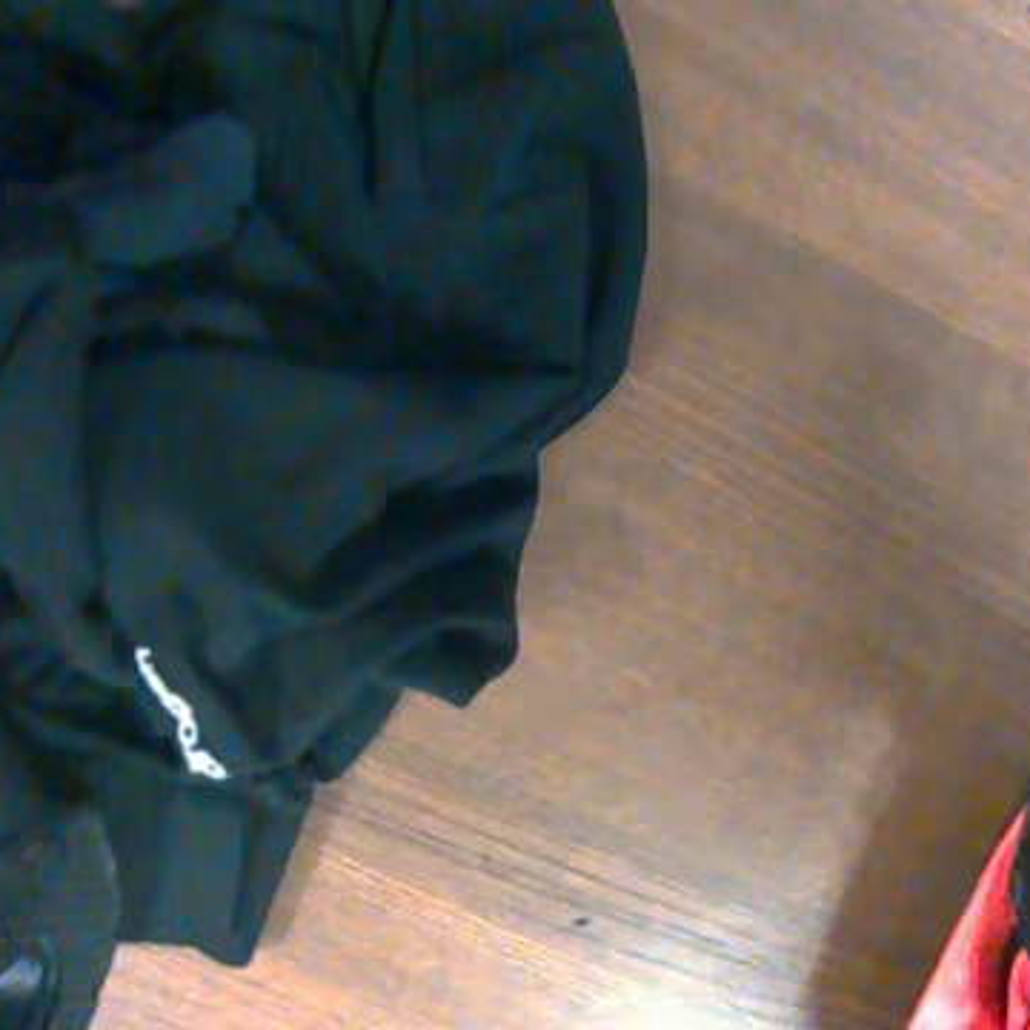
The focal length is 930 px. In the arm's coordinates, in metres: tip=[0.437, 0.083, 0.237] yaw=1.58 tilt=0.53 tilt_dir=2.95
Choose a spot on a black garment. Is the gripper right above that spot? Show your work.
Black garment: pixel (107, 416)
Going straight down, the gripper lands at: (495, 662)
Offset right in the picture ~ -0.101 m
Offset up in the picture ~ 0.066 m
Picture right, in the arm's axes = (cos(yaw), sin(yaw)) = (cos(1.58), sin(1.58)) = (-0.009, 1.000)
Picture up, in the arm's axes = (-sin(yaw), cos(yaw)) = (-1.000, -0.009)
Move = offset right * picture right + offset up * picture up = -0.101 * (-0.009, 1.000) + 0.066 * (-1.000, -0.009) = (-0.065, -0.102) m
New position = tip + move = (0.437, 0.083) + (-0.065, -0.102) = (0.372, -0.019) m
Length of the move = sqrt((-0.065)**2 + (-0.102)**2) = 0.121 m
Lined up (within 0.02 m)? 0.121 >= 0.02, so no
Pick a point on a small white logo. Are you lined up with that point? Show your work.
Small white logo: pixel (204, 762)
Going straight down, the gripper lands at: (495, 662)
Offset right in the picture ~ -0.085 m
Offset up in the picture ~ -0.029 m
Picture right, in the arm's axes = (cos(yaw), sin(yaw)) = (cos(1.58), sin(1.58)) = (-0.009, 1.000)
Picture up, in the arm's axes = (-sin(yaw), cos(yaw)) = (-1.000, -0.009)
Move = offset right * picture right + offset up * picture up = -0.085 * (-0.009, 1.000) + (-0.029) * (-1.000, -0.009) = (0.030, -0.085) m
New position = tip + move = (0.437, 0.083) + (0.030, -0.085) = (0.467, -0.002) m
Length of the move = sqrt(0.030**2 + (-0.085)**2) = 0.090 m
Lined up (within 0.02 m)? 0.090 >= 0.02, so no
